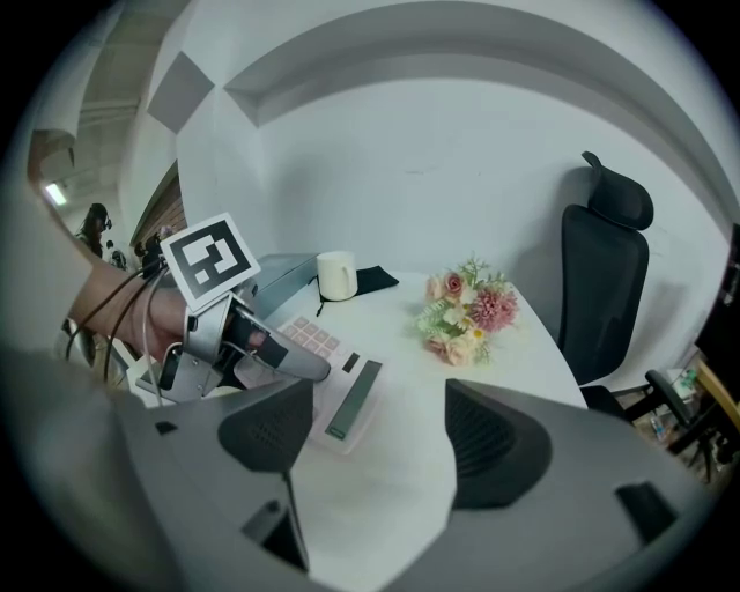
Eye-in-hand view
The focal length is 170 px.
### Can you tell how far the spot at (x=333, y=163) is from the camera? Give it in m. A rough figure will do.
0.47m.

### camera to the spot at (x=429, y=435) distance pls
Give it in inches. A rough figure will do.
6in.

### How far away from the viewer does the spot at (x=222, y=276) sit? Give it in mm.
111mm.

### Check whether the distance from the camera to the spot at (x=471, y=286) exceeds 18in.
No.

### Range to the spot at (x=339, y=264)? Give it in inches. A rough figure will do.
14in.

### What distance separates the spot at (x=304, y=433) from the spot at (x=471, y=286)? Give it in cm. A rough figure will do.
24cm.

